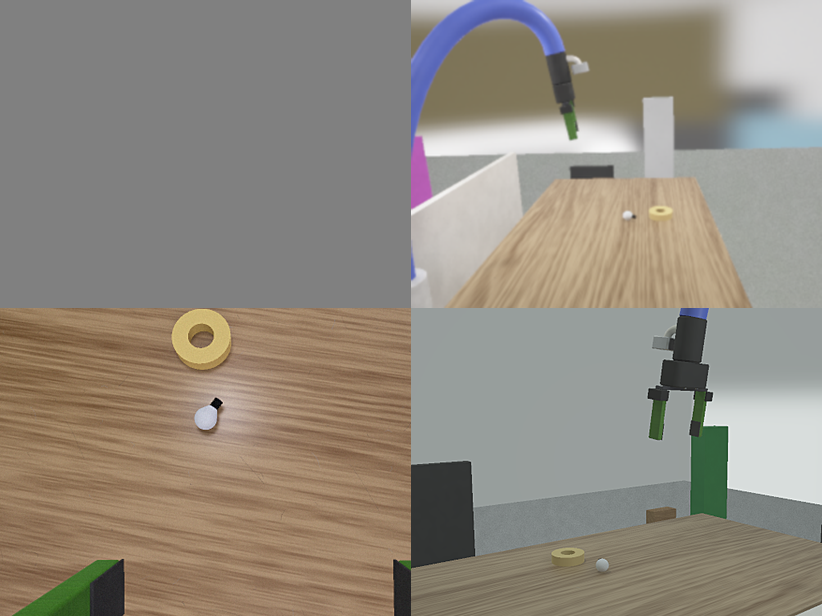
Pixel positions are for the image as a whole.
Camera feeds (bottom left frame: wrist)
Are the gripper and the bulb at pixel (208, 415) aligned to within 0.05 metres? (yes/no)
no
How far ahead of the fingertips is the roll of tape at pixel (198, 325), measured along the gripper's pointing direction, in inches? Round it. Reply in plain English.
The approach-axis offset between the TCP and the roll of tape at pixel (198, 325) is 12 inches.
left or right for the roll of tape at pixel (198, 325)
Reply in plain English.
To line up with the roll of tape at pixel (198, 325), the gripper must shift left.
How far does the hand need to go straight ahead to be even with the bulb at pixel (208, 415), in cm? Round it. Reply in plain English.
The bulb at pixel (208, 415) lies ahead of the gripper tips, along the gripper axis, by 27 centimetres.
